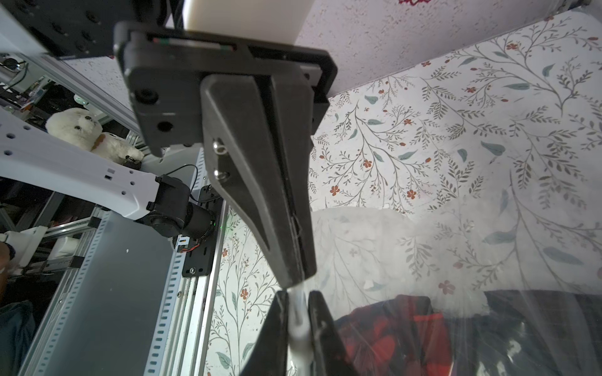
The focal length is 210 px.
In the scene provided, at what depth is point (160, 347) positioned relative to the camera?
39.9 centimetres

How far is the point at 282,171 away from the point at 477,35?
0.614 meters

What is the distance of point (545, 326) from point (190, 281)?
0.537m

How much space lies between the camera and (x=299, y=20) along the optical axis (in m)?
0.089

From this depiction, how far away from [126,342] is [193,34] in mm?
597

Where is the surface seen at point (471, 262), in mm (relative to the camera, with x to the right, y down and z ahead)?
(226, 95, 274)

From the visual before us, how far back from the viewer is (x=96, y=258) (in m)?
0.603

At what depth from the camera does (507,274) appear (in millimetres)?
256

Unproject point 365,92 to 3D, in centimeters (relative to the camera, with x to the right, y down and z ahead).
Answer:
(14.9, -19.0, 46.7)

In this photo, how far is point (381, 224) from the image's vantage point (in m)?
0.338

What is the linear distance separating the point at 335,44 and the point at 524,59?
13.16 inches

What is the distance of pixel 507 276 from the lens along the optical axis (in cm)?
25.5

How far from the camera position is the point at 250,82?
0.248 ft

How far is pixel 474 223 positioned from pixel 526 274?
69 millimetres

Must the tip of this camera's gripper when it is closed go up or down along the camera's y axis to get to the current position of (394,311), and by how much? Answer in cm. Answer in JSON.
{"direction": "down", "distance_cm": 10.7}

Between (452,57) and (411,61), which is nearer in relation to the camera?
(452,57)

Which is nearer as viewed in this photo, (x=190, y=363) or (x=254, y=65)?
(x=254, y=65)

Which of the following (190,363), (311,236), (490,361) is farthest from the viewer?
(190,363)

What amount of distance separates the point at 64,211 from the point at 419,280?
46.28 inches

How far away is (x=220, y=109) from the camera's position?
2.75 inches

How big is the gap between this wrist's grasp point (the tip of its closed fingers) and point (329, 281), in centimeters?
25.9

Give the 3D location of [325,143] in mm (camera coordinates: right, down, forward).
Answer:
(58, -82, 451)

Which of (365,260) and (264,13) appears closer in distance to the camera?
(264,13)

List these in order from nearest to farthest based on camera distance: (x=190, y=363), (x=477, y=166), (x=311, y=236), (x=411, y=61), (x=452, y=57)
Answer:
(x=311, y=236) → (x=477, y=166) → (x=190, y=363) → (x=452, y=57) → (x=411, y=61)

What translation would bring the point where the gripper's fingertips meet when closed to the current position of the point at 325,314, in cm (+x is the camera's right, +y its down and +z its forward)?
(0.9, -0.6, -1.8)

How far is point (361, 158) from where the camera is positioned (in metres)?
0.403

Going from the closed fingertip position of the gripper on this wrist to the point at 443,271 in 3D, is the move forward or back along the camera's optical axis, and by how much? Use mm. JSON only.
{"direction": "forward", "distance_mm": 186}
